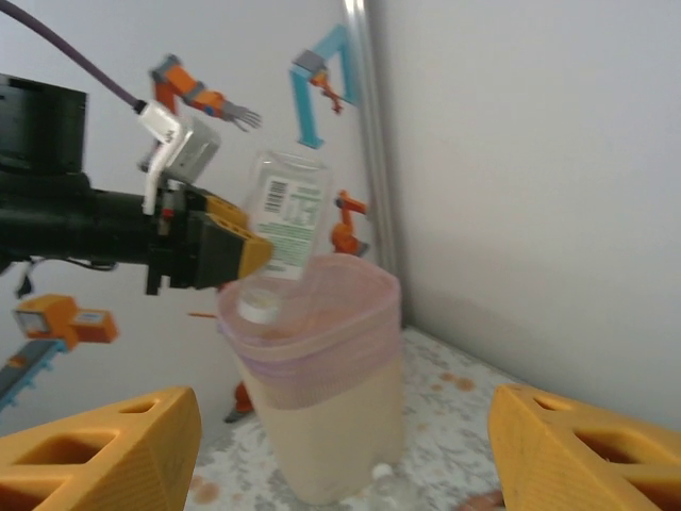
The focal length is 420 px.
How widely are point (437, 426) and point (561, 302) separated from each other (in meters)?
0.304

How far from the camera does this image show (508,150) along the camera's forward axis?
0.715 metres

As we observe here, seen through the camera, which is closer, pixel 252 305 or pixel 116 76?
pixel 252 305

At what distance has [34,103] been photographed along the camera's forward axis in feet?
0.894

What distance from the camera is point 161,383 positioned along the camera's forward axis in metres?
0.782

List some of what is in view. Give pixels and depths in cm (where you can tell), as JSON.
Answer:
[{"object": "clear bottle", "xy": [283, 226]}, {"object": "bin", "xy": [319, 426], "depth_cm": 56.5}]

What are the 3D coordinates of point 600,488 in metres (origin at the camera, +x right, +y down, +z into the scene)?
(0.035, 0.031, 0.056)

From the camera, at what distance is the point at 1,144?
274mm

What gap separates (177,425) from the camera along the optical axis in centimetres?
8.3

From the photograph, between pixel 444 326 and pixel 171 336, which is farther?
pixel 444 326

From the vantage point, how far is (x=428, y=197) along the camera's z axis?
909 mm

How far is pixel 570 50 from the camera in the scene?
0.582 meters

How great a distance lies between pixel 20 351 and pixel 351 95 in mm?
739

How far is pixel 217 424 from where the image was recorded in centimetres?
86.7

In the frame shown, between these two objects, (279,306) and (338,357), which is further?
(338,357)

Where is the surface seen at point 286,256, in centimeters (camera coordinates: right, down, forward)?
(-4.9, 0.1, 37.8)

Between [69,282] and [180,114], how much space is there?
1.056 ft

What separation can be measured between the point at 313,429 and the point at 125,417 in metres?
0.530
